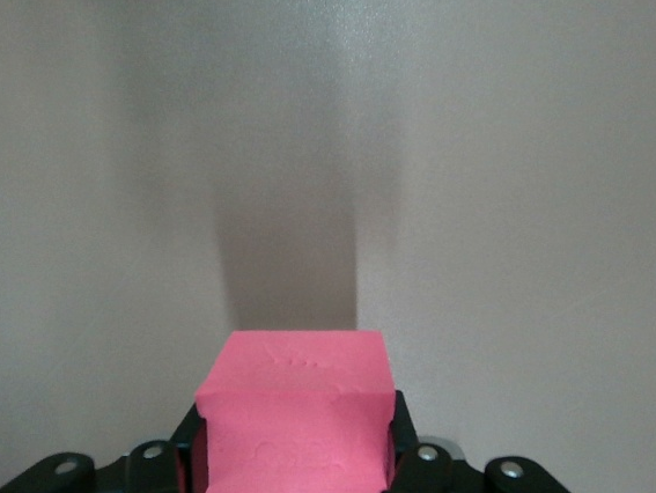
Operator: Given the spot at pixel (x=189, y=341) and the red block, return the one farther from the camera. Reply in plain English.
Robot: It would be the spot at pixel (x=189, y=341).
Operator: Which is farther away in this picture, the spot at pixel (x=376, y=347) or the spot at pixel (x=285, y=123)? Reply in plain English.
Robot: The spot at pixel (x=285, y=123), it's more distant.
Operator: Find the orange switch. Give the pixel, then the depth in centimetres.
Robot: I can't see the orange switch here.
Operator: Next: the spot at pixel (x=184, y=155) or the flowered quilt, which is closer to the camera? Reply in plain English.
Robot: There isn't a flowered quilt in this view.
